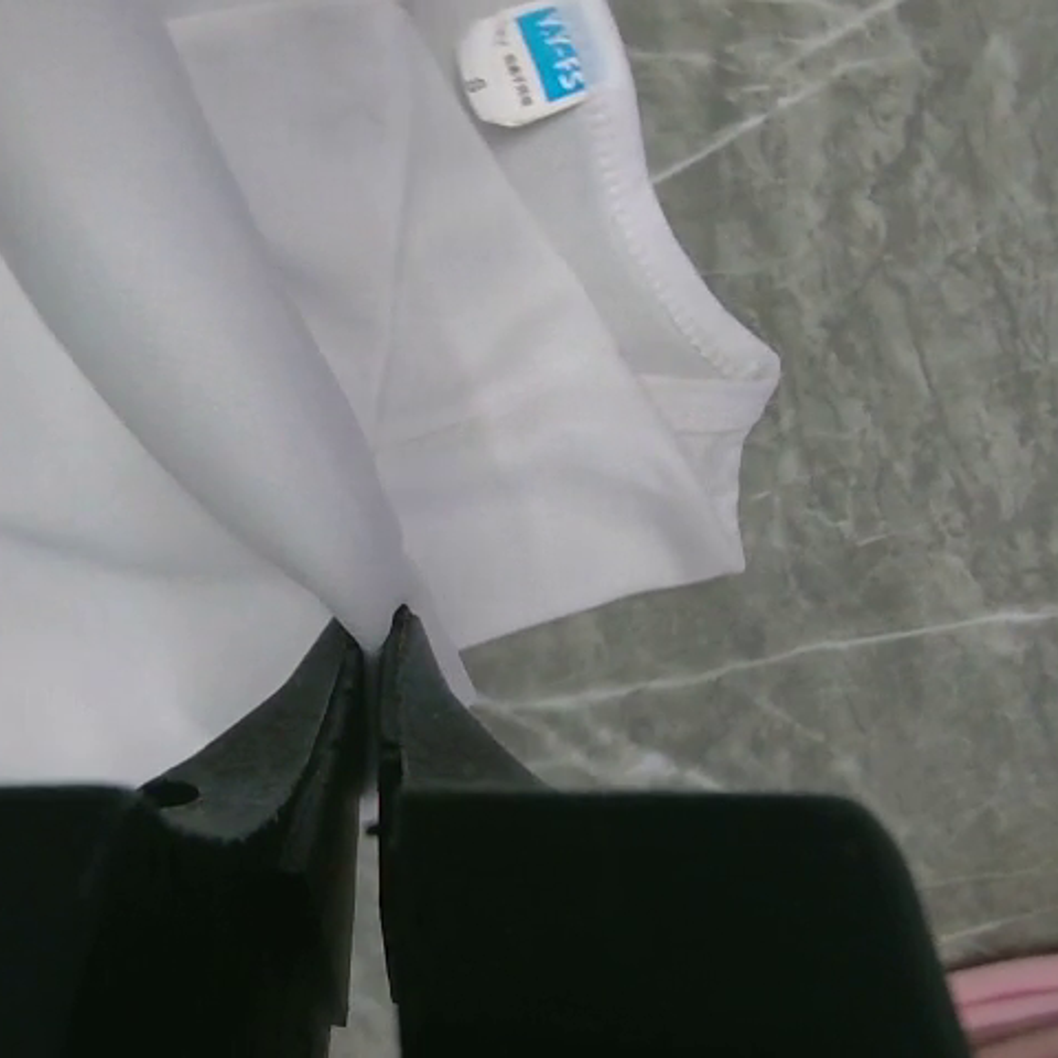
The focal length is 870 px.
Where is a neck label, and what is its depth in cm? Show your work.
Position in the image: (532, 60)
Opposite edges: (464, 84), (586, 44)
Span in the image = sqrt((586 - 464)^2 + (84 - 44)^2) = 128 px
Actual span: about 2.9 cm
Depth = focal length * actual span / span in the image = 870 * 2.9 / 128 = 19.7 cm
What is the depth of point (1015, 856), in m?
0.286
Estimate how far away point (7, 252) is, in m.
0.176
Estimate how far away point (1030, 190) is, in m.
0.226
